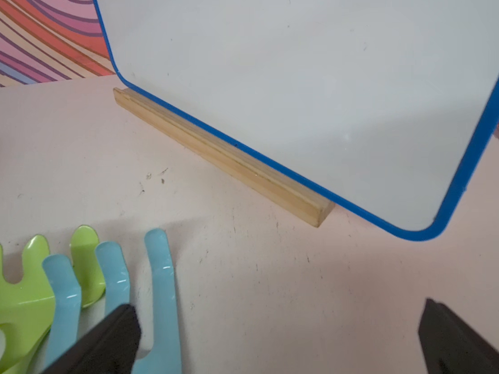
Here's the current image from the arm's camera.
### State the lateral offset of the wooden stand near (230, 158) with respect to the gripper tips. [centimetres]
left: 3.9

### Teleop check: in the wrist view, should I jog up or down to line up with the blue-edged whiteboard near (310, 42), and how far (centimetres)?
up: 6.5

### How much further along its pointing direction must the tool tip go to reach the level of the wooden stand (centimetres)?
12.1

